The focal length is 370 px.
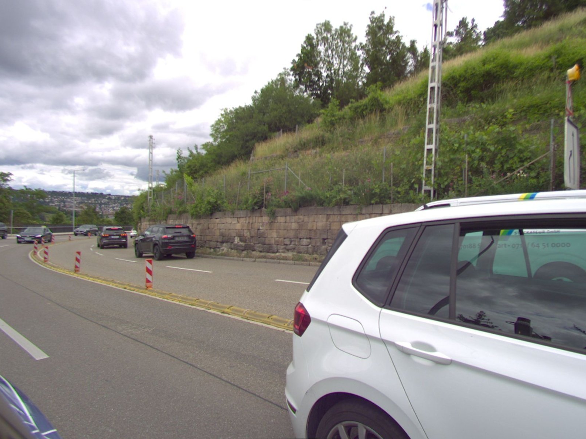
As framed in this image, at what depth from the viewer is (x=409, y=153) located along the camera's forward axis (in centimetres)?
1230

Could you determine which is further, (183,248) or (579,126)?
(183,248)

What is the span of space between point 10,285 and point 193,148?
29293 millimetres

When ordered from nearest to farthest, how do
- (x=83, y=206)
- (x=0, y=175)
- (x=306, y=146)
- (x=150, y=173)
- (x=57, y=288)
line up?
(x=57, y=288) → (x=306, y=146) → (x=150, y=173) → (x=0, y=175) → (x=83, y=206)

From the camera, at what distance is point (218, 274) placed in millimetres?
11724

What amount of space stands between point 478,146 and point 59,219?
230ft

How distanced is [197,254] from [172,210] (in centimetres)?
723

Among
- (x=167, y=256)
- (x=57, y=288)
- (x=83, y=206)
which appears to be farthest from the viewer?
(x=83, y=206)

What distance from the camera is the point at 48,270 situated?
43.9 feet

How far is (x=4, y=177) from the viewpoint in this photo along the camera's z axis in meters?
53.7

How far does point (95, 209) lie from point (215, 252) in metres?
67.8

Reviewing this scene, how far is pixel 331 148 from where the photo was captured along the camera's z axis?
2015 centimetres

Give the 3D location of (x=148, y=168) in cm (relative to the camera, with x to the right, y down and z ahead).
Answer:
(-1257, -434, 3245)

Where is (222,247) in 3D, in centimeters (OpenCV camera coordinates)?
(-345, 135, 1813)

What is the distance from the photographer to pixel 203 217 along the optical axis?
62.5 feet

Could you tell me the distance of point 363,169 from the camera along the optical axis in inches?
591

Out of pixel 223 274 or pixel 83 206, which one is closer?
pixel 223 274

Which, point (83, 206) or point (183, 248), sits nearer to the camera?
point (183, 248)

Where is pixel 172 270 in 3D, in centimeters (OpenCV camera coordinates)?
(-423, 176, 1308)

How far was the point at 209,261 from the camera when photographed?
16.7 meters

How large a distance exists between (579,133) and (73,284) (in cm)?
1519

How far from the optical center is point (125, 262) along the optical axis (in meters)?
16.6

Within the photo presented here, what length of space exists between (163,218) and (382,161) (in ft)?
52.3
